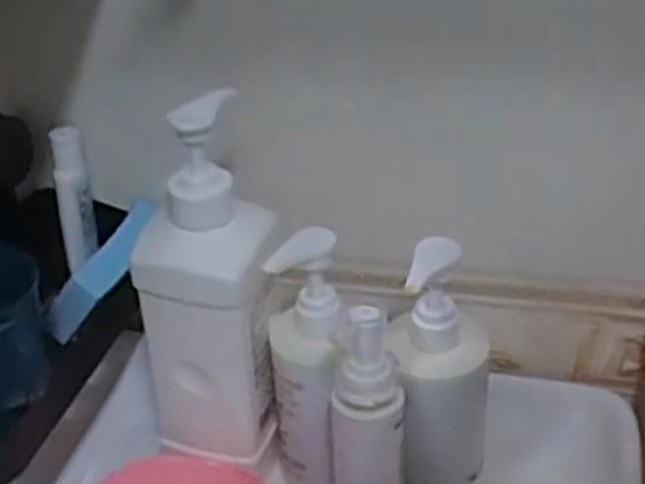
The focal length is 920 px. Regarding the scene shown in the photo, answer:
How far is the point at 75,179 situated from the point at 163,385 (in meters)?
0.173

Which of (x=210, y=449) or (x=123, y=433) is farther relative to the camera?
(x=123, y=433)

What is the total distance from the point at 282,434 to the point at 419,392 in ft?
0.371

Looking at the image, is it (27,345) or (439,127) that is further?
(439,127)

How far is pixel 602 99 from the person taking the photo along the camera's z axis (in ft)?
1.949

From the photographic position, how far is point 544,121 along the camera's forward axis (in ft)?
2.034

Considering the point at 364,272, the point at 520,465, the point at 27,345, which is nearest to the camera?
the point at 27,345

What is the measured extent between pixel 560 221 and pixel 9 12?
1.419 feet

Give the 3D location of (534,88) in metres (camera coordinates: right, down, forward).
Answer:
(0.135, -0.098, 0.597)

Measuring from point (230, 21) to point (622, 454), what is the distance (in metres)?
0.403

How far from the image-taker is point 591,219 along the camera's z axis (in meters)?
0.702

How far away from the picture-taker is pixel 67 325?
62.8 centimetres

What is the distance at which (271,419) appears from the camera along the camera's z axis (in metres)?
0.644

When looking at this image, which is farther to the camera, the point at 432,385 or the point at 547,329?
the point at 547,329

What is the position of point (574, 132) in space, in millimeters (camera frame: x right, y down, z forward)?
(168, -73, 625)

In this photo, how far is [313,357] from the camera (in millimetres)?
584

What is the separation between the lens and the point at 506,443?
25.25 inches

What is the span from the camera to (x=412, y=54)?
0.589 meters

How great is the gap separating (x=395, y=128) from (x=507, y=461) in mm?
244

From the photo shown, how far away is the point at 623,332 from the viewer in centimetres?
67.0

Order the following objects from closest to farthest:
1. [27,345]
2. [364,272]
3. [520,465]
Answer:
[27,345] → [520,465] → [364,272]

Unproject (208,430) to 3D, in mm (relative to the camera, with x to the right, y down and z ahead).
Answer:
(-78, 129, 626)
